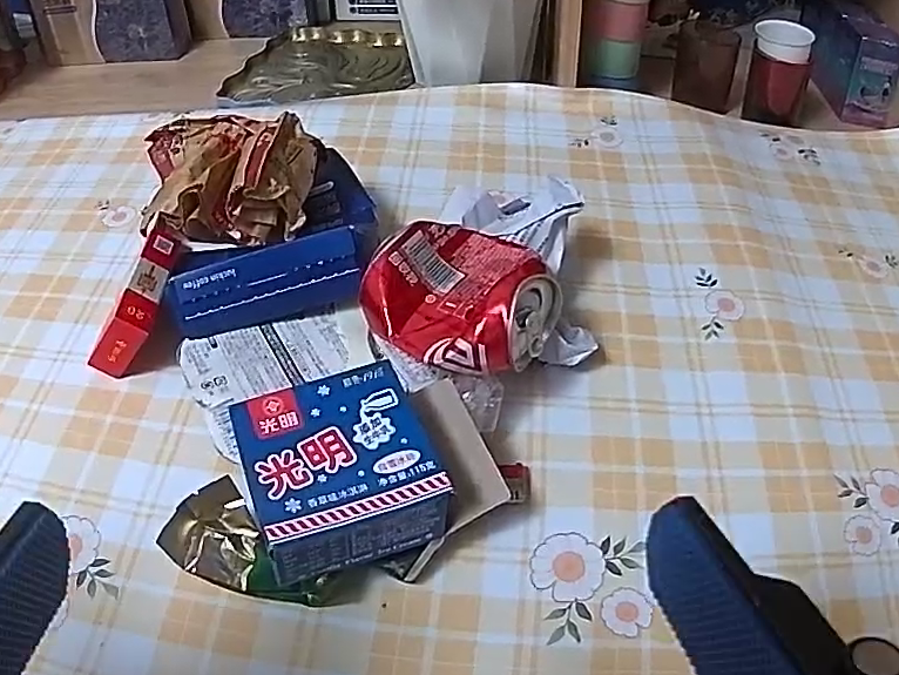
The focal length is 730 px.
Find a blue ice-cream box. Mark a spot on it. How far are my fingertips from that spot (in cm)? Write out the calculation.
Where the fingertips would meet: at (366, 508), depth ≈ 12.9 cm
Blue ice-cream box: at (343, 485), depth ≈ 30.7 cm
Forward = object depth - fingertip depth = 30.7 - 12.9 = 17.8 cm
Right of the fingertips ≈ -0.9 cm
Down from the fingertips ≈ 4.0 cm
Straight-line distance = √(forward² + right² + down²) = √(17.8² + (-0.9)² + 4.0²) = 18.3 cm
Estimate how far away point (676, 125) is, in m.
0.622
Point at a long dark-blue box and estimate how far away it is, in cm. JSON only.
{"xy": [272, 268], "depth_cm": 42.2}
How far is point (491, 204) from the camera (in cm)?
46.6
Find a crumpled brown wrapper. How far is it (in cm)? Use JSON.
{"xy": [231, 174], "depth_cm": 42.3}
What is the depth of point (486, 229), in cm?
45.1
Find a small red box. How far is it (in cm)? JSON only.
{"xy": [132, 315], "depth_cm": 42.2}
